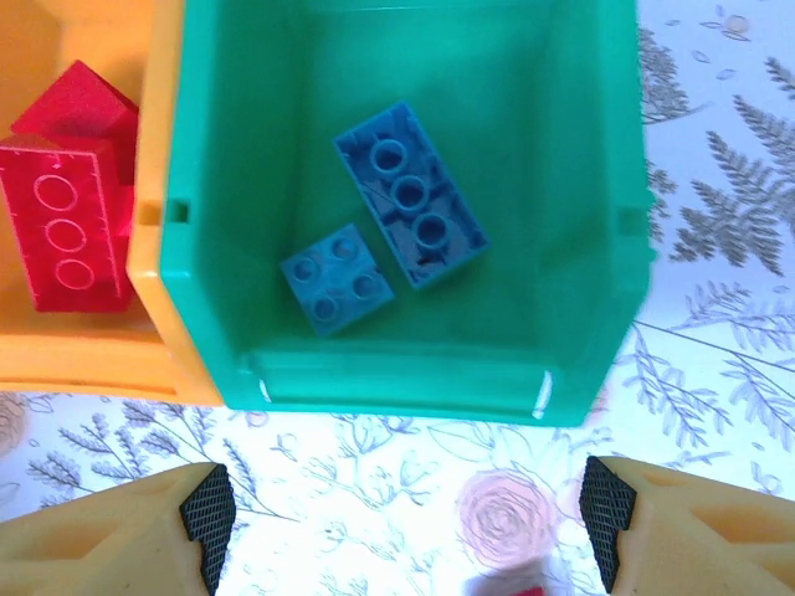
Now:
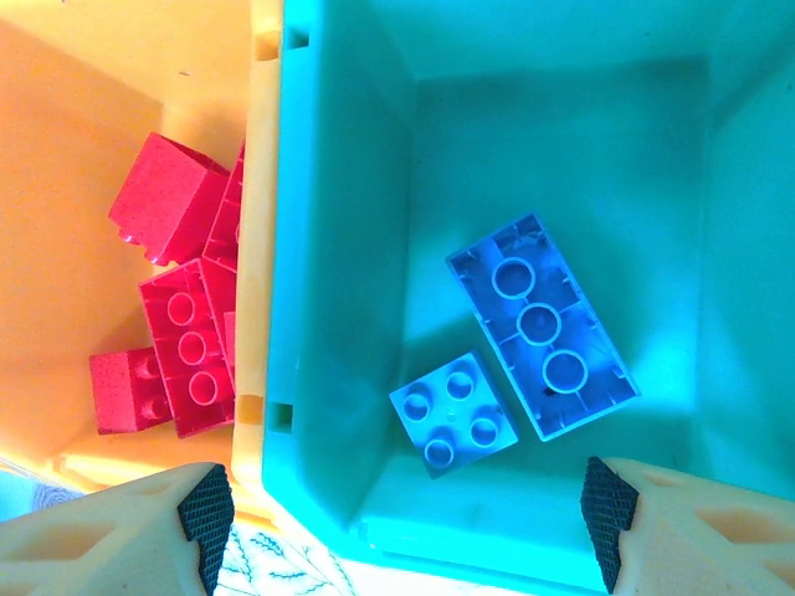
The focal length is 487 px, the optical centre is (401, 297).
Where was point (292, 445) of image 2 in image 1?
[189, 234]
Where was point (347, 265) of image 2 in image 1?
[243, 113]
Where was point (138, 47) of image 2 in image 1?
out of view
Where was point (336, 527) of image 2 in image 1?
[227, 346]
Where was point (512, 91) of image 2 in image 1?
[389, 22]
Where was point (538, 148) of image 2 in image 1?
[410, 68]
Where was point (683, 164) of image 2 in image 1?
[521, 82]
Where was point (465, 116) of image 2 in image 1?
[350, 40]
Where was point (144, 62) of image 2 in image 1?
out of view
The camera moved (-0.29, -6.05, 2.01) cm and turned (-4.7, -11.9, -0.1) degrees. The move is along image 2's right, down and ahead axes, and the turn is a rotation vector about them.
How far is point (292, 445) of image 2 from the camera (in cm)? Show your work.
Match in image 1: (189, 234)
Lens distortion: small
Corrected for the turn = (189, 234) rotated by (4.7, 11.9, 0.1) degrees = (299, 198)
Disparity in y = 198 - 445 = -247 px
Pixels from centre = 198 - 297 = -99 px
Depth = (focal length · move down - pixels from centre · move ahead) / disparity = (487 · (-6.05) - (-99) · 2.01) / (-247) = (-2946.35 - (-198.99)) / (-247) = -2747.36 / (-247) = 11.1 cm
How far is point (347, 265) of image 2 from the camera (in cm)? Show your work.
Match in image 1: (243, 113)
Lens distortion: small
Corrected for the turn = (243, 113) rotated by (4.7, 11.9, 0.1) degrees = (346, 75)
Disparity in y = 75 - 265 = -190 px
Pixels from centre = 75 - 297 = -222 px
Depth = (focal length · move down - pixels from centre · move ahead) / disparity = (487 · (-6.05) - (-222) · 2.01) / (-190) = (-2946.35 - (-446.22)) / (-190) = -2500.13 / (-190) = 13.2 cm
